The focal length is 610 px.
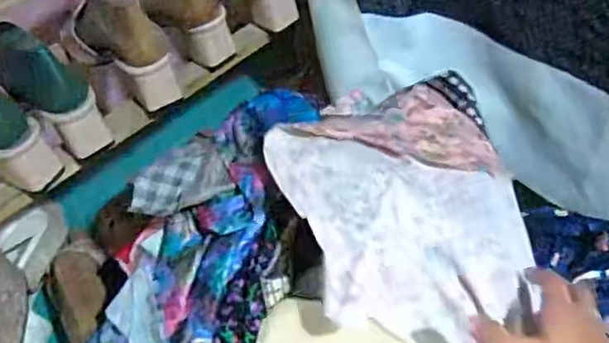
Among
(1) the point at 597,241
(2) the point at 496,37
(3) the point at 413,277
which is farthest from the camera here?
(2) the point at 496,37

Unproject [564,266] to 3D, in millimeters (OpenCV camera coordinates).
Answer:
(319, 116, 746)

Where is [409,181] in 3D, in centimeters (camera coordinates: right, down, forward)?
(9.5, 0.9, 55.3)

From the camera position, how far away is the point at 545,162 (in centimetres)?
88.5

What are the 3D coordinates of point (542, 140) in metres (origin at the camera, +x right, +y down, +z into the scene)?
(0.340, -0.044, 0.870)

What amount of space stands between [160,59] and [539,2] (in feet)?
1.541

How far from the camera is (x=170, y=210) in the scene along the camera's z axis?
1.971 feet

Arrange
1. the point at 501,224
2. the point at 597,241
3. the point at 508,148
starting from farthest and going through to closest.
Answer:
the point at 508,148 → the point at 597,241 → the point at 501,224

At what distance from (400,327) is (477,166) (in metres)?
0.200

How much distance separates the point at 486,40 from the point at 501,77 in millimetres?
59

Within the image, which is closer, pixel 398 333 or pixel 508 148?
pixel 398 333

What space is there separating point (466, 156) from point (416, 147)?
53mm

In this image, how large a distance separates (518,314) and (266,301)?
234mm

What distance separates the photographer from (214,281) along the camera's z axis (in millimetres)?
600

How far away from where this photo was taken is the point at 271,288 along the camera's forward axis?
0.593 m

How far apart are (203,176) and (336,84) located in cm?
27.0

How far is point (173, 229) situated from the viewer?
617 millimetres

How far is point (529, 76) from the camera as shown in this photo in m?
0.831

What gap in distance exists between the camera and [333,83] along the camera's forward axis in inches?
32.21

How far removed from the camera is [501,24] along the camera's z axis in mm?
815

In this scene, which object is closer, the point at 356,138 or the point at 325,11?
the point at 356,138

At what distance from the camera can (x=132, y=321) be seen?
62.9 centimetres

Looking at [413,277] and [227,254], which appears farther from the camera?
[227,254]
